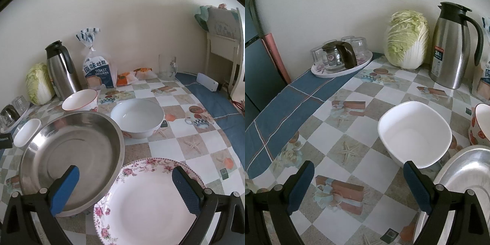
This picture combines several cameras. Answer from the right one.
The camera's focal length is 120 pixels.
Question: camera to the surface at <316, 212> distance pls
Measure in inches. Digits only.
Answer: 6.3

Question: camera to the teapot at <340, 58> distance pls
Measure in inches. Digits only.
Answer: 15.8

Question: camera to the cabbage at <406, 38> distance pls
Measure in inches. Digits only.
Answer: 11.3

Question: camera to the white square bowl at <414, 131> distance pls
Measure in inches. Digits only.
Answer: 9.5

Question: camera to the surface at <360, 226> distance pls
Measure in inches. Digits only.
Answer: 5.7

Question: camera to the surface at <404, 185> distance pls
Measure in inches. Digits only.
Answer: 7.2

